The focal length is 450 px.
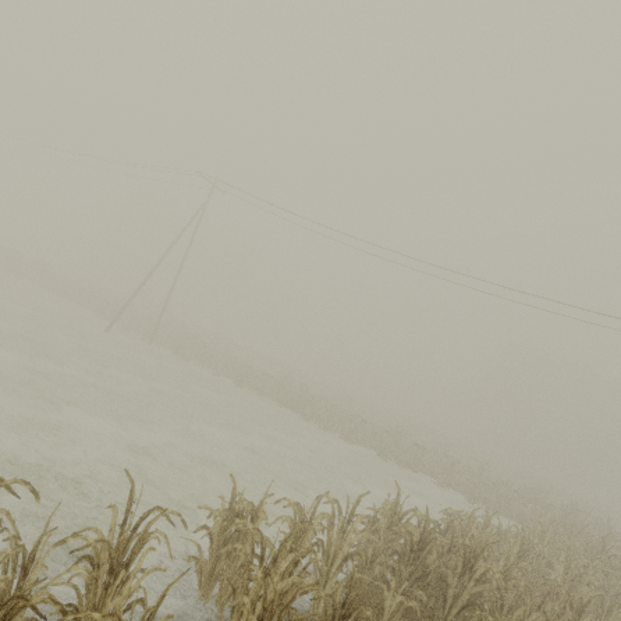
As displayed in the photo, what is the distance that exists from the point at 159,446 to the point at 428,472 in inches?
749

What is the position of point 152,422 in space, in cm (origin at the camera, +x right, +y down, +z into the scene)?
(-542, 386, 1452)

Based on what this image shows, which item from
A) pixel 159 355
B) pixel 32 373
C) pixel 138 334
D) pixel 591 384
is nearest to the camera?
pixel 32 373

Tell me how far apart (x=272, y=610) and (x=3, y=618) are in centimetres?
189

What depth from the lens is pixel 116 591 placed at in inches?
136

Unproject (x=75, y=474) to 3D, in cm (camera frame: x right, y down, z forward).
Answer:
(-474, 331, 836)

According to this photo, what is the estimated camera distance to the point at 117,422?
42.0ft

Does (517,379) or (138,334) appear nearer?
(138,334)

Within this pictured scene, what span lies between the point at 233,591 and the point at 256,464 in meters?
11.0

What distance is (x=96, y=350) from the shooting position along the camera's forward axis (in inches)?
888

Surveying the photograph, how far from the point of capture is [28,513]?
20.7ft

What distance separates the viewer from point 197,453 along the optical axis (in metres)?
13.5

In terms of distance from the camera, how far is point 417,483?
82.5ft

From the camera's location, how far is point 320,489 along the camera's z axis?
15.6 m

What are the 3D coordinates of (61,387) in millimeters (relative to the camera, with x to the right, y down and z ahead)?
(-8047, 2518, 13589)

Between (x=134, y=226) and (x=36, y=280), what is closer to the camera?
(x=36, y=280)

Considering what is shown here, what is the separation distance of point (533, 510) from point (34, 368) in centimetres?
2366

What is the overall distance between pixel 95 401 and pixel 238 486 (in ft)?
18.6

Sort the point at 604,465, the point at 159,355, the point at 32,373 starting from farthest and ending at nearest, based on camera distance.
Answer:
the point at 604,465 → the point at 159,355 → the point at 32,373

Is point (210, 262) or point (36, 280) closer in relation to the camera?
point (36, 280)
